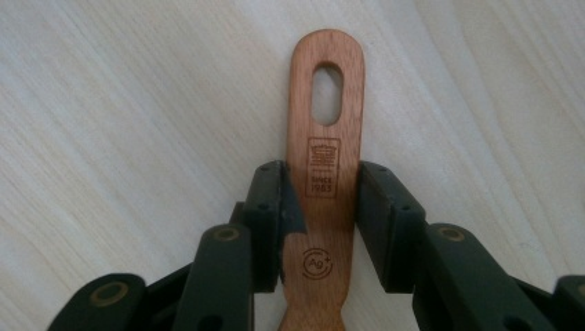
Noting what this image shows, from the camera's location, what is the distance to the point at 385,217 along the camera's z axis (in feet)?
0.236

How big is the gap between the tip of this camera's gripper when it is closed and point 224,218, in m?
0.038

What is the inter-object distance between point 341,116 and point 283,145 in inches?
1.27

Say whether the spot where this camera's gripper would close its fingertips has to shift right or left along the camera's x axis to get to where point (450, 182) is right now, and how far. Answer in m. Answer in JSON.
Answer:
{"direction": "right", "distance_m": 0.051}

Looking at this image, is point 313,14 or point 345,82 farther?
point 313,14

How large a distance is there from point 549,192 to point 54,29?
193 mm

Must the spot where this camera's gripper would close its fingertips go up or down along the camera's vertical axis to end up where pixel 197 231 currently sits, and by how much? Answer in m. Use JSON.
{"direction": "down", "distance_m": 0.019}

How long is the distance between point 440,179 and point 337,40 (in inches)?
2.62

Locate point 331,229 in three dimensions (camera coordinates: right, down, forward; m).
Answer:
(0.012, 0.019, 0.088)

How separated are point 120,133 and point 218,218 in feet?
0.160

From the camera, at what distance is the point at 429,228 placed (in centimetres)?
7.0

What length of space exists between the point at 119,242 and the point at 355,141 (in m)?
0.099

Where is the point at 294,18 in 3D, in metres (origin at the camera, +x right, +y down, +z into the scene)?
(0.001, -0.052, 0.106)

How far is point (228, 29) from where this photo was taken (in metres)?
0.106

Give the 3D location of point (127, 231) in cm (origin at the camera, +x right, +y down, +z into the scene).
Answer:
(-6.4, 2.6, 11.7)

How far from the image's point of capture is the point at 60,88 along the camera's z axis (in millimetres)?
110

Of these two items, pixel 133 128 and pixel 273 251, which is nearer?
pixel 273 251

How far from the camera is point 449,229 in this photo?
0.070 metres

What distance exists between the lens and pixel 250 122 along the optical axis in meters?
0.111

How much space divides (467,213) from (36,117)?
0.167 metres

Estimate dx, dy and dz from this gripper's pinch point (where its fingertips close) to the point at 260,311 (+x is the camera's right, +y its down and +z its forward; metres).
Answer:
(-0.021, 0.051, 0.006)

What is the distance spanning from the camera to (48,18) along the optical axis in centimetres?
10.6

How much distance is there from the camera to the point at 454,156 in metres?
0.112

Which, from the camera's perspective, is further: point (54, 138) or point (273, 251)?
point (54, 138)

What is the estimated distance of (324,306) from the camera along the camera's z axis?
9.0 cm
